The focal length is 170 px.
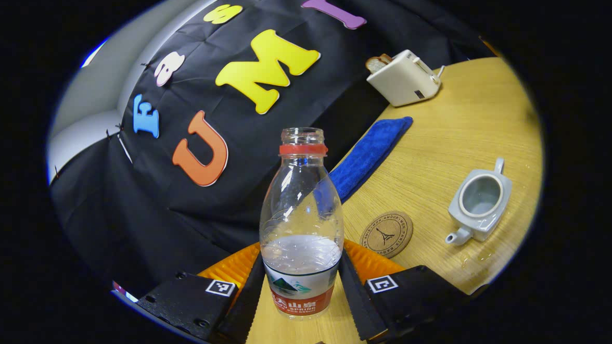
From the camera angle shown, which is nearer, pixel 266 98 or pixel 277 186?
pixel 277 186

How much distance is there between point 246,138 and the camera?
556 millimetres

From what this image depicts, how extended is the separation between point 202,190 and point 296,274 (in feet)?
2.287

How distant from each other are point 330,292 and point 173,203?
0.847 meters

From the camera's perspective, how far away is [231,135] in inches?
21.99

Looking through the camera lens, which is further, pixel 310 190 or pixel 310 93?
pixel 310 93

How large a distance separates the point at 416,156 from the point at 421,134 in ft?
0.262

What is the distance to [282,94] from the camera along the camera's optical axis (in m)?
0.505

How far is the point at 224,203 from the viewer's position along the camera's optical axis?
2.054ft

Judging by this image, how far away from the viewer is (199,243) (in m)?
0.592

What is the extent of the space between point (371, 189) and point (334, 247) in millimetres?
250

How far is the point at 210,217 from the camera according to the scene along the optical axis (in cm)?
65.3

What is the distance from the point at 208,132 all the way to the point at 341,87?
0.539 meters

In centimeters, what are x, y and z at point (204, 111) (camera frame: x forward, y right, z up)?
(54.7, -41.4, 28.2)

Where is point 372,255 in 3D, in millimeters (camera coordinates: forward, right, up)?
(97, 48, -67)

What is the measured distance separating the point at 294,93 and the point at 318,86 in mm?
86

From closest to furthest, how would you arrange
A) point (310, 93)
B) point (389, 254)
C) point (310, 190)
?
point (310, 190), point (389, 254), point (310, 93)

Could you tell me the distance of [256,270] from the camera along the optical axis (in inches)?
3.42

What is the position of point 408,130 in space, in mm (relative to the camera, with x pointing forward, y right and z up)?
(349, 257, 118)

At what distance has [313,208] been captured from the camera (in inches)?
3.68

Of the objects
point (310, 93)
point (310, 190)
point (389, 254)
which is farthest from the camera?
point (310, 93)

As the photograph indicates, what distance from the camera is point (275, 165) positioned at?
572mm
